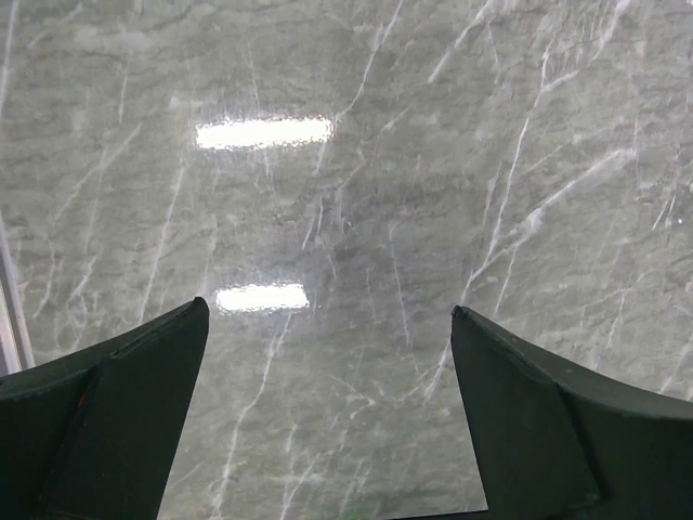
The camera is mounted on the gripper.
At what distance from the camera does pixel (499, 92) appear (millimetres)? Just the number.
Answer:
304
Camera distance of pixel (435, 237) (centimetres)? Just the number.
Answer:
32.3
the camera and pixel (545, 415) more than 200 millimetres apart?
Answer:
No.
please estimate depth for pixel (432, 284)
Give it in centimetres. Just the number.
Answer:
33.1
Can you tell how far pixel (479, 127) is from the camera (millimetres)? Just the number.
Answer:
308
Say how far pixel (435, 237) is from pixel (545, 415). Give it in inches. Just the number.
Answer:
9.9
